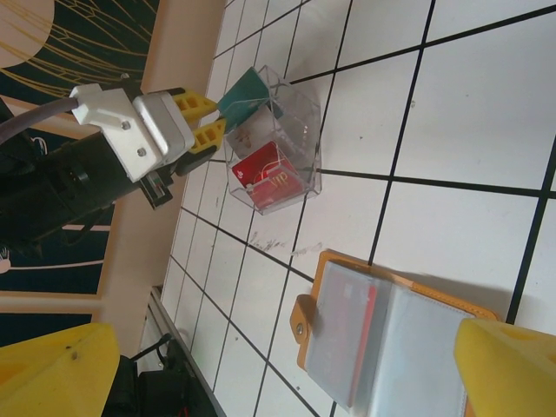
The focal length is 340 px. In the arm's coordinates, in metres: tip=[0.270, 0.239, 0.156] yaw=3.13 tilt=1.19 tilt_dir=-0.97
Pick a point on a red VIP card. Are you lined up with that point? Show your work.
Red VIP card: at (265, 169)
Where the gripper would land if lowered vertically: (527, 342)
Gap right in the image ~ -0.173 m
Gap up in the image ~ 0.167 m
Image right, in the arm's axes = (cos(yaw), sin(yaw)) = (cos(3.13), sin(3.13)) = (-1.000, 0.012)
Image up, in the arm's axes = (-sin(yaw), cos(yaw)) = (-0.012, -1.000)
Move = gap right * image right + gap up * image up = -0.173 * (-1.000, 0.012) + 0.167 * (-0.012, -1.000) = (0.171, -0.169) m
Goal = tip + move = (0.270, 0.239) + (0.171, -0.169) = (0.441, 0.070) m
Length of the move = sqrt(0.171**2 + (-0.169)**2) = 0.240 m
Lined up (within 0.02 m)? 0.240 >= 0.02, so no
